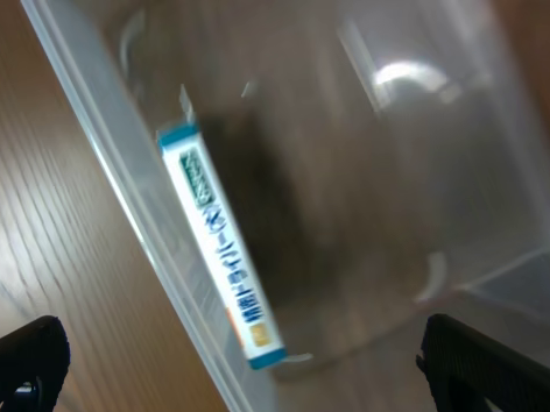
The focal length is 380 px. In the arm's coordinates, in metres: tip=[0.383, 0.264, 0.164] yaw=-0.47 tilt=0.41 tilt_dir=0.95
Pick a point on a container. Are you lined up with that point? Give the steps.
Container: at (364, 109)
Going straight down, the gripper lands at: (226, 272)
Offset right in the picture ≈ 0.101 m
Offset up in the picture ≈ 0.102 m
Picture right, in the arm's axes = (cos(yaw), sin(yaw)) = (cos(-0.47), sin(-0.47)) = (0.892, -0.453)
Picture up, in the arm's axes = (-sin(yaw), cos(yaw)) = (0.453, 0.892)
Move = offset right · picture right + offset up · picture up = 0.101 · (0.892, -0.453) + 0.102 · (0.453, 0.892) = (0.136, 0.045) m
New position = tip + move = (0.383, 0.264) + (0.136, 0.045) = (0.519, 0.309) m
Distance to move = √(0.136² + 0.045²) = 0.143 m
Lined up (within 0.02 m)? 0.143 ≥ 0.02, so no
